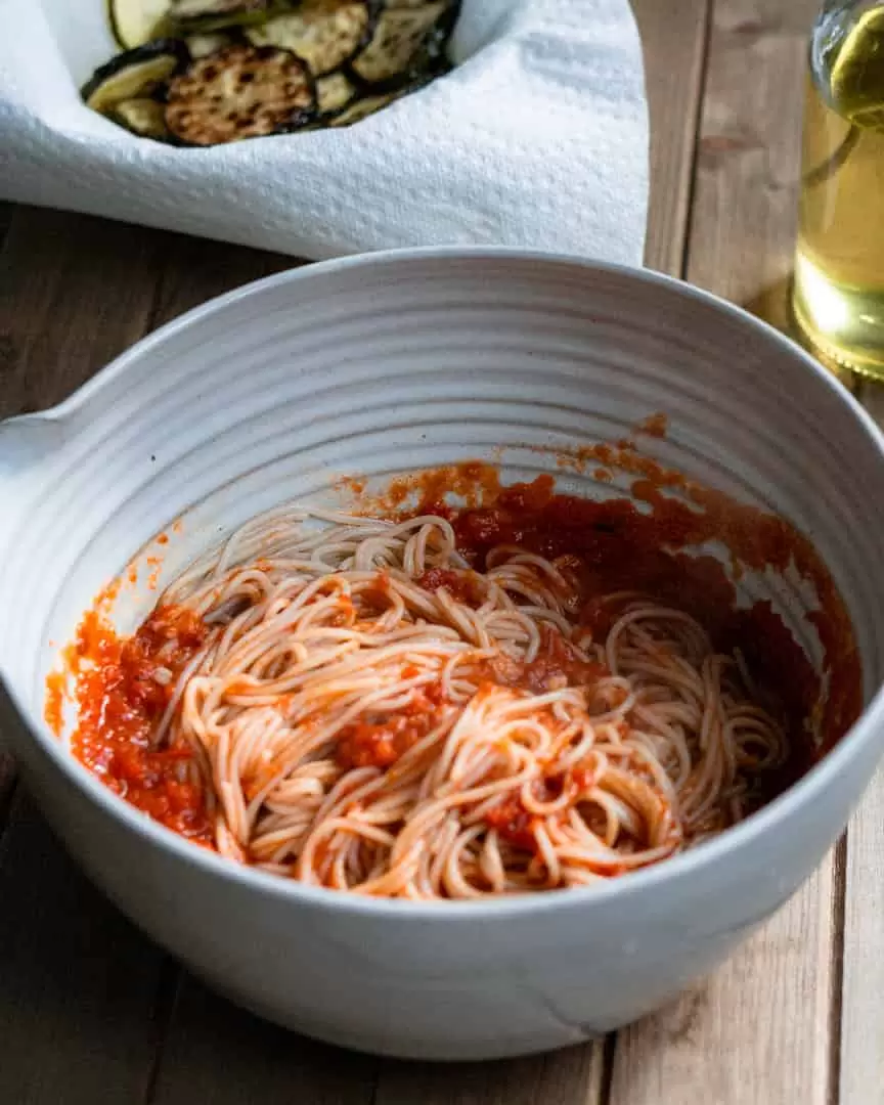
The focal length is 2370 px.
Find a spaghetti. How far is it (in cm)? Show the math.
Location: (423, 713)
Opposite edges: (80, 679), (787, 746)
Apparent size = sqrt((787 - 80)**2 + (746 - 679)**2) = 710 px
Actual size ~ 18.7 cm
Distance from the camera = focal length * actual size / apparent size = 2370 * 18.7 / 710 = 62.4 cm
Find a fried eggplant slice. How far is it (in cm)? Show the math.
Location: (240, 96)
Opposite edges: (166, 109), (314, 83)
Apparent size = sqrt((314 - 166)**2 + (109 - 83)**2) = 150 px
Actual size ~ 5.1 cm
Distance from the camera = focal length * actual size / apparent size = 2370 * 5.1 / 150 = 80.6 cm
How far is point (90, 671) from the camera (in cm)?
62.4
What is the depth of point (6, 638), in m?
0.583
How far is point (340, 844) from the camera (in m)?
0.591
